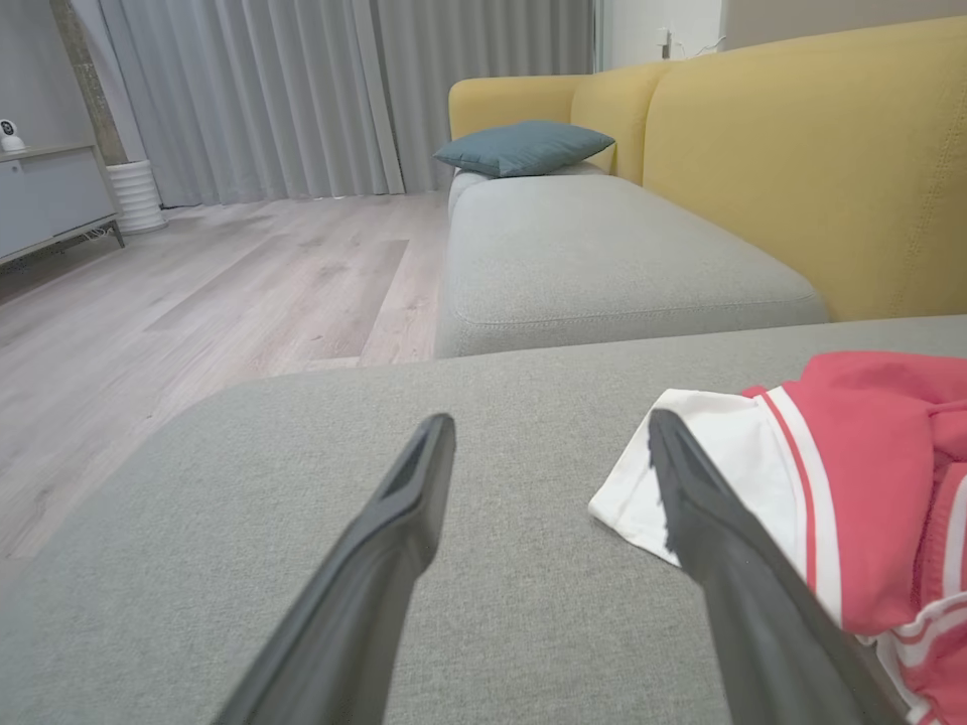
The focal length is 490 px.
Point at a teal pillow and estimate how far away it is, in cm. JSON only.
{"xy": [533, 147], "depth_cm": 162.4}
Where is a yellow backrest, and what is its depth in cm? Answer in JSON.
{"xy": [900, 152], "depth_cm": 60.7}
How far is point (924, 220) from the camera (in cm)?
60.5
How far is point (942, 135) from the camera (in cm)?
56.5
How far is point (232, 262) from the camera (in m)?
2.131
